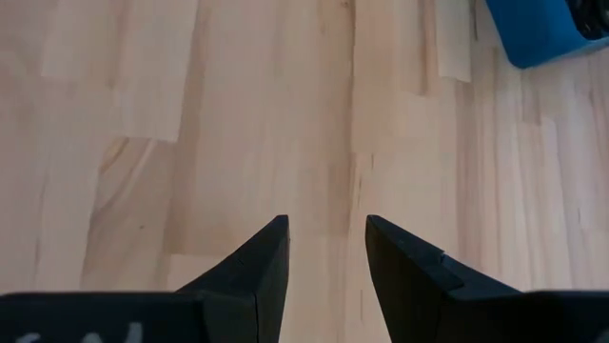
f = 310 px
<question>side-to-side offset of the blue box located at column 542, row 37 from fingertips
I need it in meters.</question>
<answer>0.232 metres to the right</answer>
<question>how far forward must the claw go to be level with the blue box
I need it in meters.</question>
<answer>0.242 metres</answer>
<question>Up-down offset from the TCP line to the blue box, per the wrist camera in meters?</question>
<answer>0.075 metres up</answer>
